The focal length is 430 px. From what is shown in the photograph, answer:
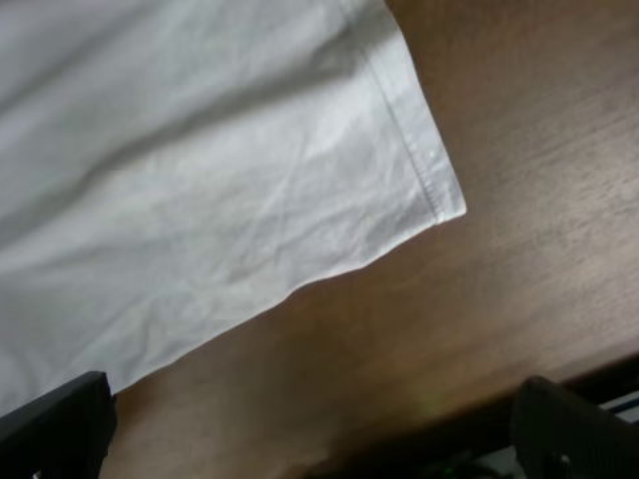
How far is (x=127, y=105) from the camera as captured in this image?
24.6 centimetres

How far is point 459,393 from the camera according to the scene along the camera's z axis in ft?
1.049

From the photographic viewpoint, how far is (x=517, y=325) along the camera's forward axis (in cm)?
29.7

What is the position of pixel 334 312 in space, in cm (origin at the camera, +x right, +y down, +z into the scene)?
(1.0, 4.9, 29.5)

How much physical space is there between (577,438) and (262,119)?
0.708 ft

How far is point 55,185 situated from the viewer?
264 mm

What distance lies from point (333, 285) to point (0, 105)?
228 millimetres

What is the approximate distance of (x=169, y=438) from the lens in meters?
0.342

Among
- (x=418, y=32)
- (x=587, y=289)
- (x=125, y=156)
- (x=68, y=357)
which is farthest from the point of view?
(x=68, y=357)

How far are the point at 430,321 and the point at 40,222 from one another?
266 millimetres

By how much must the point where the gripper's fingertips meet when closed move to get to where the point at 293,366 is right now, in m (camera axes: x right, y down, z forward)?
(-0.017, 0.058, 0.219)

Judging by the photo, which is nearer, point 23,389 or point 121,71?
point 121,71

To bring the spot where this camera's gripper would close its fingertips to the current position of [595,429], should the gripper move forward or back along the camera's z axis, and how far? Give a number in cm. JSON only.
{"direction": "back", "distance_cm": 2.5}

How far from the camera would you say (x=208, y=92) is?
0.795 feet

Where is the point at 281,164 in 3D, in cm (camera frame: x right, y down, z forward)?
(-2.3, -4.5, 25.7)

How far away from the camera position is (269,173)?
0.851 ft

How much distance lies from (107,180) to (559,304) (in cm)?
30.3

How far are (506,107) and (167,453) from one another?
355 millimetres

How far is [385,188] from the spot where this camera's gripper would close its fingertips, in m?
0.184

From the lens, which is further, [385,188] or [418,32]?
[385,188]

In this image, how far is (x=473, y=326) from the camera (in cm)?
29.8

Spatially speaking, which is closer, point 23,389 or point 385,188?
point 385,188

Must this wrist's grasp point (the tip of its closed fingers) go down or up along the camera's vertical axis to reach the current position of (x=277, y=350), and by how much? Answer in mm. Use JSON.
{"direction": "down", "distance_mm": 45}

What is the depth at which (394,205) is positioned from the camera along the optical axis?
26.6cm

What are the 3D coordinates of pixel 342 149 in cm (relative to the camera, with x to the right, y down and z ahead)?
(1.4, -5.3, 25.3)

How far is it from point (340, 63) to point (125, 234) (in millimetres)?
170

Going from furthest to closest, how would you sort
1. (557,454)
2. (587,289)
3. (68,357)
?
(68,357), (587,289), (557,454)
